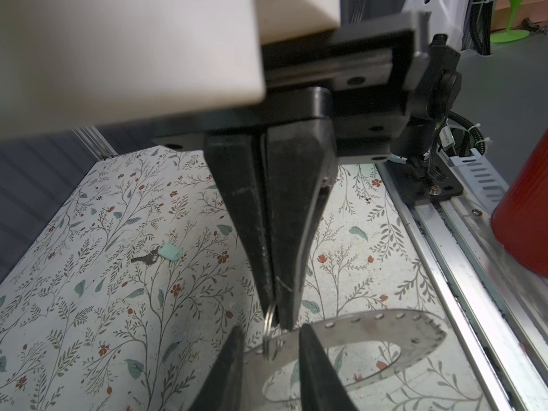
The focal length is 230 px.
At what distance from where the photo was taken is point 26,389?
28.4 centimetres

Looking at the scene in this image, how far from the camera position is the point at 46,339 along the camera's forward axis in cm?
32.4

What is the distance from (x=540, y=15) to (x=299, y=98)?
0.814m

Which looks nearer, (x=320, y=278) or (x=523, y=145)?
(x=320, y=278)

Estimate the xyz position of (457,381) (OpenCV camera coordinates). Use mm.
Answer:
(155, 139, 197)

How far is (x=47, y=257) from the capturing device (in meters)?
0.443

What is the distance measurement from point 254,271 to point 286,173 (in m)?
0.041

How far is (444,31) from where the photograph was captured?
0.239 metres

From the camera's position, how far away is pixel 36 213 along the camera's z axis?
20.98 inches

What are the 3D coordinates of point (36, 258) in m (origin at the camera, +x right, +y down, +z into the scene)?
(-0.473, 0.098, 0.449)

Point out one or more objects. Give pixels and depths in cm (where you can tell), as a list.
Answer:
- pale mint-green tag (169, 253): 36.4 cm
- large flat grey metal keyring (385, 322)
- floral-patterned tabletop (83, 320): 32.9 cm
- small silver wire split ring (270, 315)

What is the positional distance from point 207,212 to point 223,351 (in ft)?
1.143

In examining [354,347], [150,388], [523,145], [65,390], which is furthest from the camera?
[523,145]

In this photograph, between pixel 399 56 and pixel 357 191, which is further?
pixel 357 191

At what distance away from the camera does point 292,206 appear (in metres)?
0.082

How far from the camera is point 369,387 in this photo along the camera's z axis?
0.207 meters

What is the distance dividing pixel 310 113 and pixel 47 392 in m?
0.424

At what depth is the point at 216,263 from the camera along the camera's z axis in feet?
1.094
